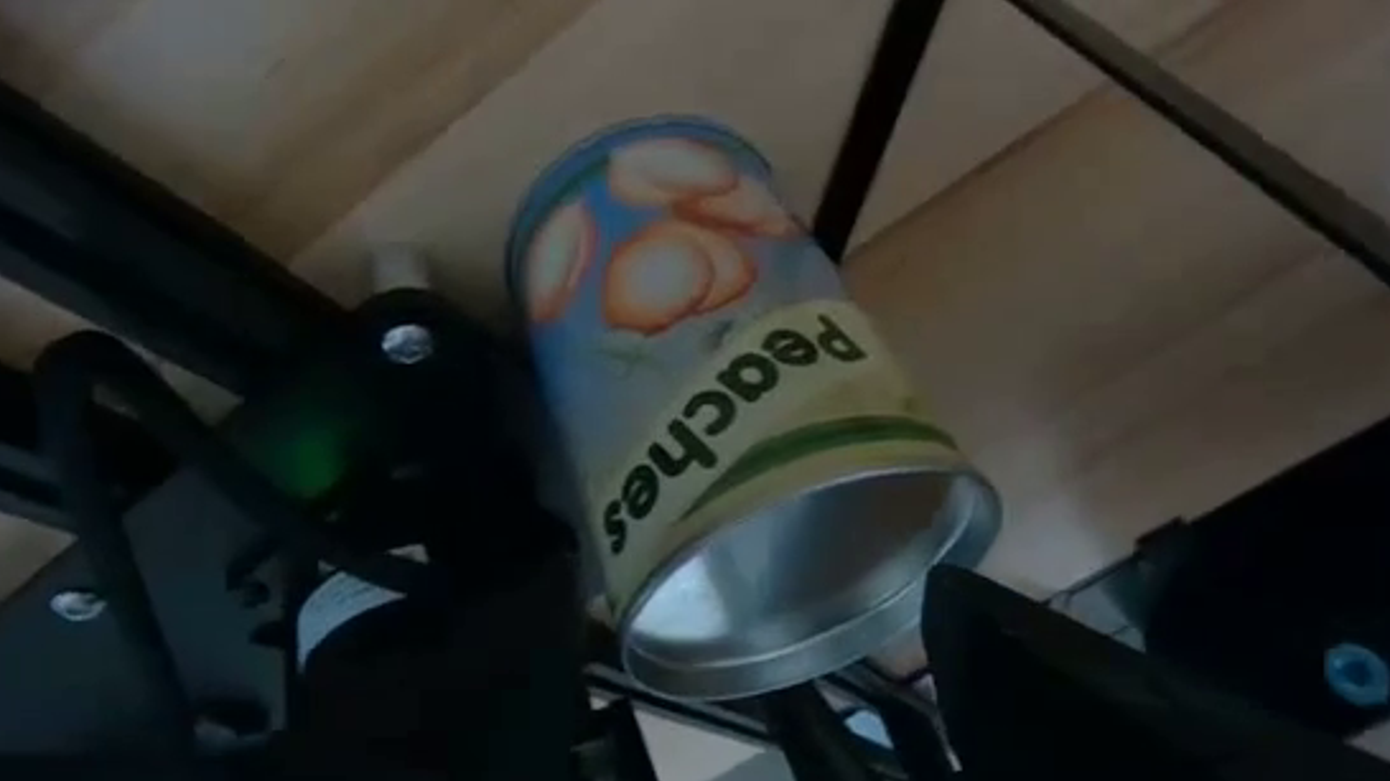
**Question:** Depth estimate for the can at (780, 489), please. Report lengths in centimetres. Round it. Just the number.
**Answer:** 12

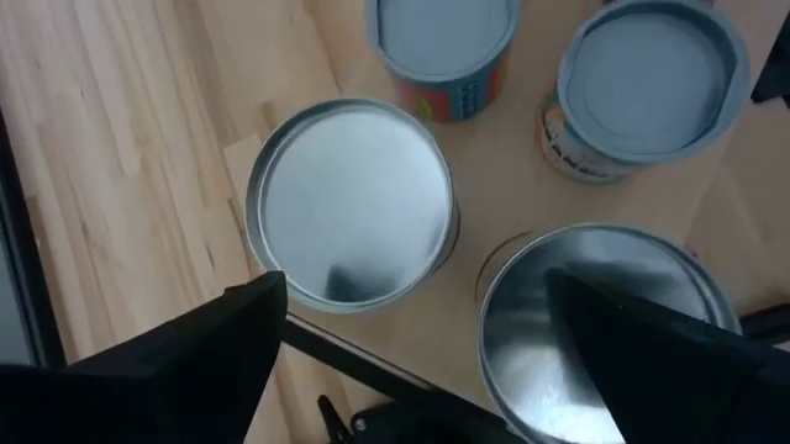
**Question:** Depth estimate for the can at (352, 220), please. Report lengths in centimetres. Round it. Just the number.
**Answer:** 13

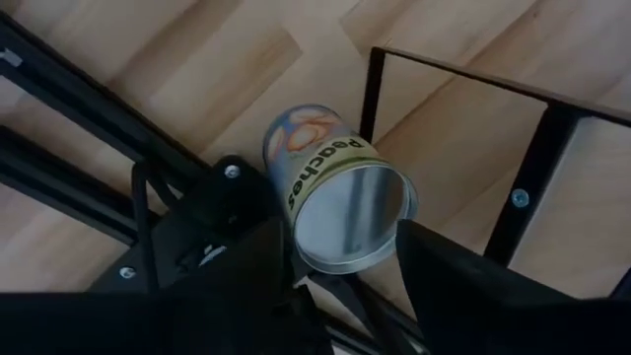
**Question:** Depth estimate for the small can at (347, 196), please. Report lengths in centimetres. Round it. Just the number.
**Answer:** 16

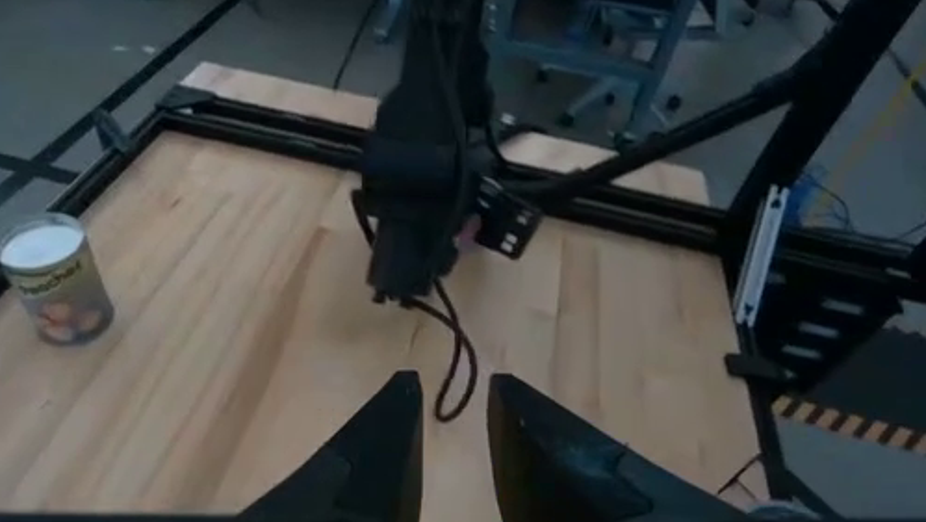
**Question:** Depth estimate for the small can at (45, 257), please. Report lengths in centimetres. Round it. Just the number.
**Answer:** 48

